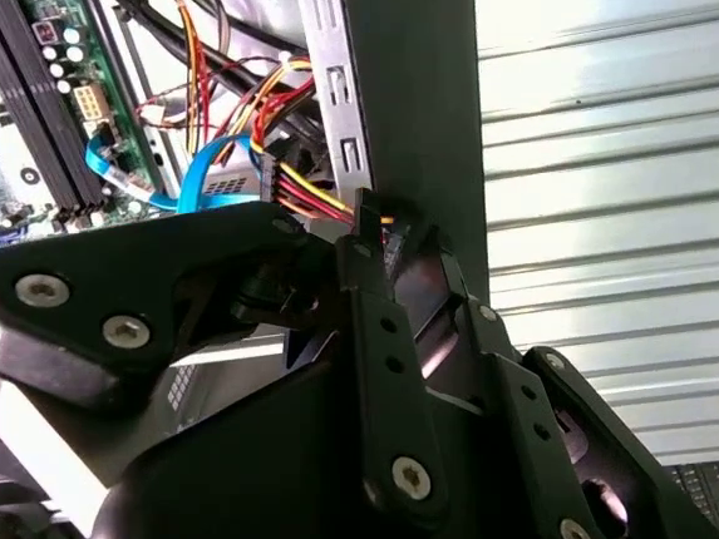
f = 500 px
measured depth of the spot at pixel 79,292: 71 mm
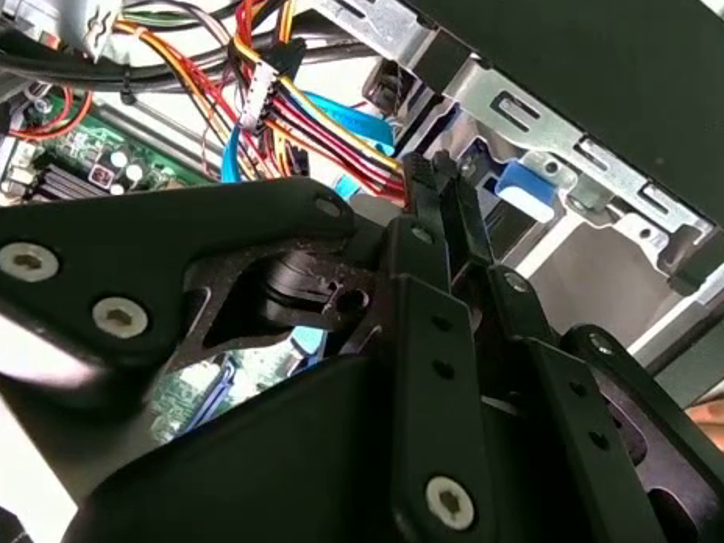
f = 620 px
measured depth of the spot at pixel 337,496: 70 mm
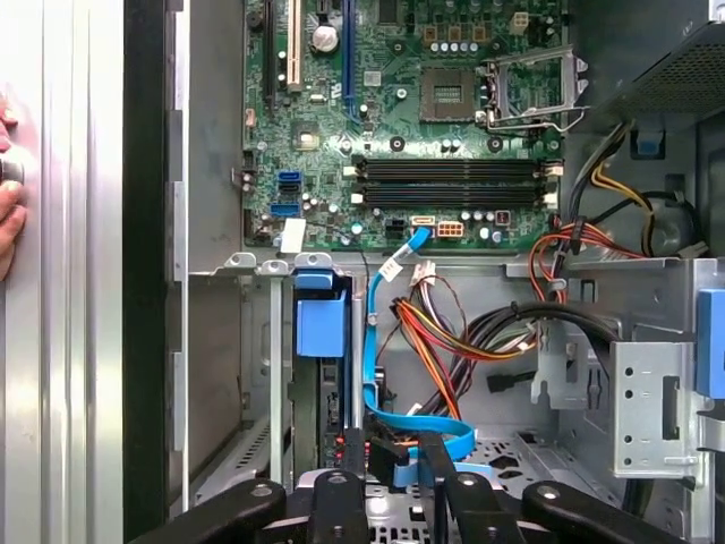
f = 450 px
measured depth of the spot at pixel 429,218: 340 mm
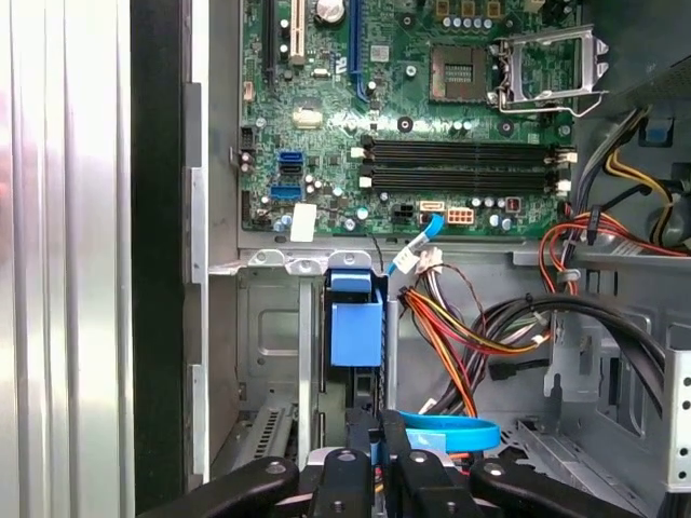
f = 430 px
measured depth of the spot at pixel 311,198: 315 mm
